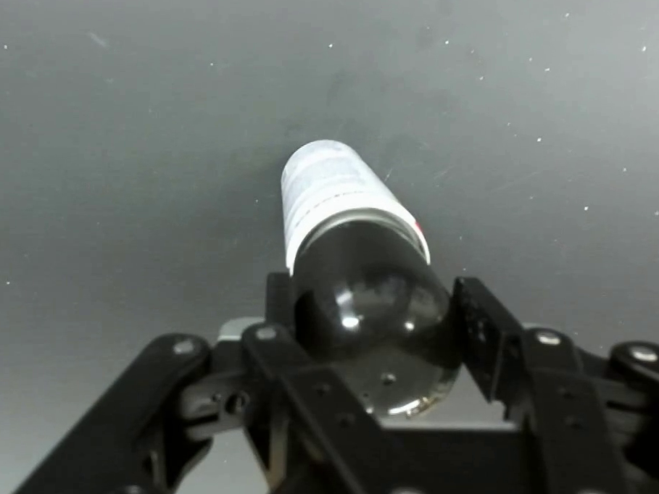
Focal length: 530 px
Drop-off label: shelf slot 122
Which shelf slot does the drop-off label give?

Slot 122

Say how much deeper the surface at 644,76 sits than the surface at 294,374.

about 228 millimetres

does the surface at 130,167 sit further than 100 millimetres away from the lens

yes

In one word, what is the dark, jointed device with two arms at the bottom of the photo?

Gripper

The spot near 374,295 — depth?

about 149 millimetres

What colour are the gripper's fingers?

The gripper's fingers are black.

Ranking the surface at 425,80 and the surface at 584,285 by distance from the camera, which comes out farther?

the surface at 584,285

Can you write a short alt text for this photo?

A robot gripper reaches around a cylindrical object on a speckled grey surface.

